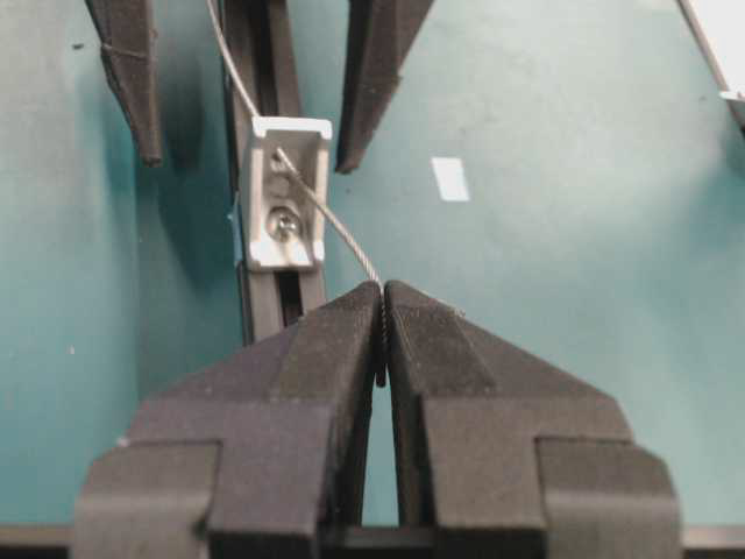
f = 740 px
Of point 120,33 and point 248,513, point 248,513 is higher.
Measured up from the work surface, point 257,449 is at 5 inches.
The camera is 8 inches above the work surface.
